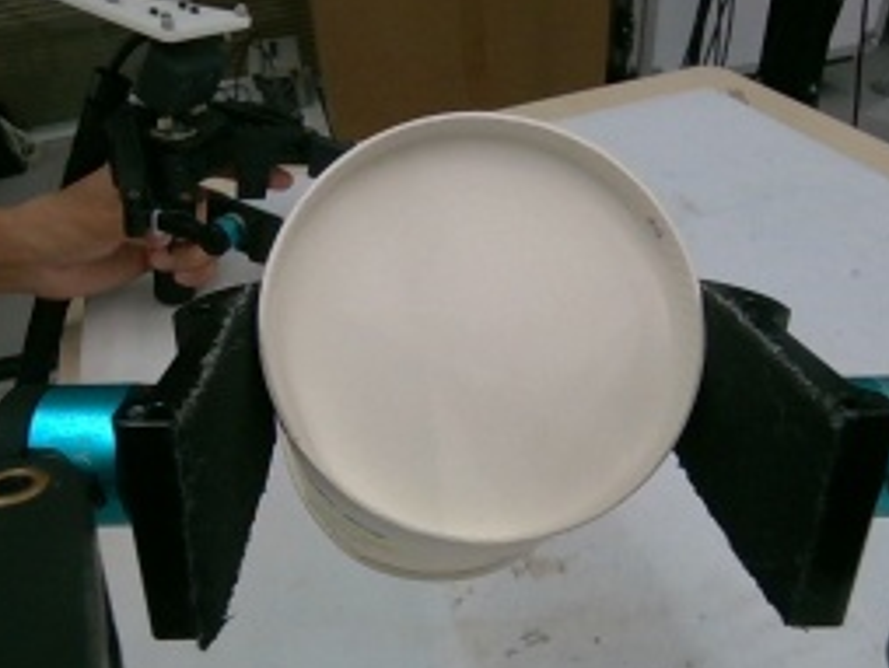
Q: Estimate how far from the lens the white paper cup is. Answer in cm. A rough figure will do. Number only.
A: 10
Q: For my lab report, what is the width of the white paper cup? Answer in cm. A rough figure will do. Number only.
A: 6
